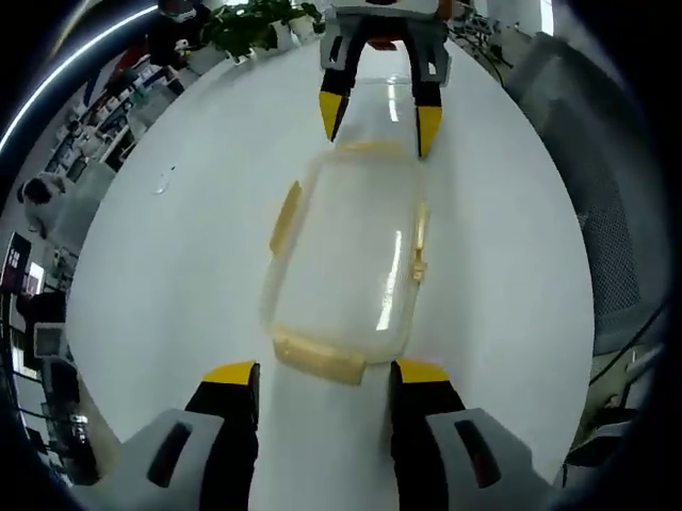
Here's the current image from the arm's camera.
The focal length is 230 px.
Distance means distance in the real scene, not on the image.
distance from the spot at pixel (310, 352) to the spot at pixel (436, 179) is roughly 17.3 cm
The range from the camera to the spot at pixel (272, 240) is 19.1 cm.
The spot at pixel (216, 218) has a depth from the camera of 22.5 cm.
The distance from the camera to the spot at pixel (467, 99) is 21.1 cm.
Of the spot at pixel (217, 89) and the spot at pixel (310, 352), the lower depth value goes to the spot at pixel (310, 352).
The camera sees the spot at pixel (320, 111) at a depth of 25.8 cm.
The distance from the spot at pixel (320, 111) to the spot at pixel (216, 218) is 19.3 cm.
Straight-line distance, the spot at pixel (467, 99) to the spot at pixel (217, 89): 70.3 cm.
